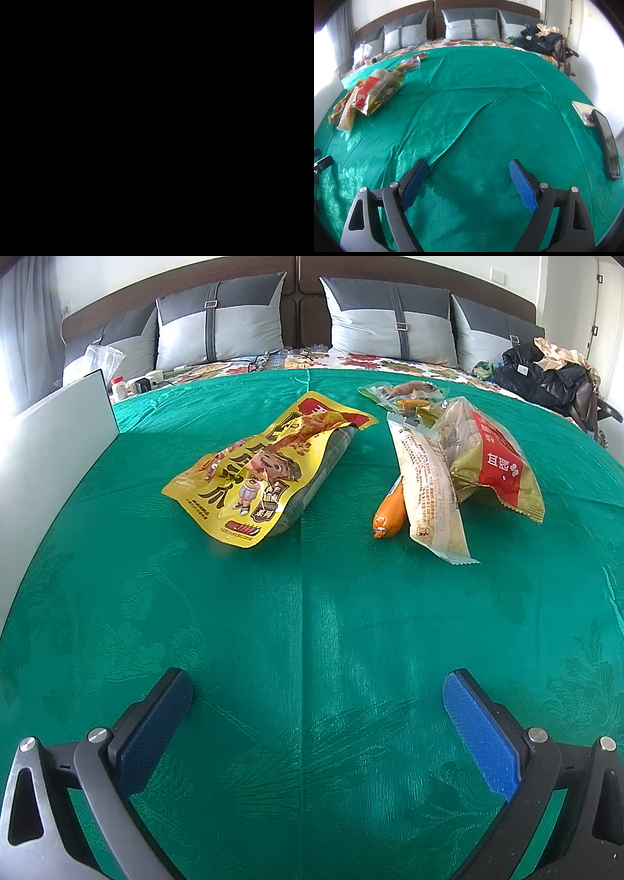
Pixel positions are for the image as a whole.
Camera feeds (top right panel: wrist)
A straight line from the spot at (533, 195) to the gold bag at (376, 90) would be ten inches long.
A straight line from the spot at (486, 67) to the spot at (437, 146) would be nine inches long.
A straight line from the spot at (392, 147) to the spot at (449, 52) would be fifteen inches long.
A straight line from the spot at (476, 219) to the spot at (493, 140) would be three inches long.
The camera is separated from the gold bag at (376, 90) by six inches.
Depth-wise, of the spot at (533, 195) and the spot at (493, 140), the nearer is the spot at (533, 195).
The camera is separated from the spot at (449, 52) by fourteen inches.
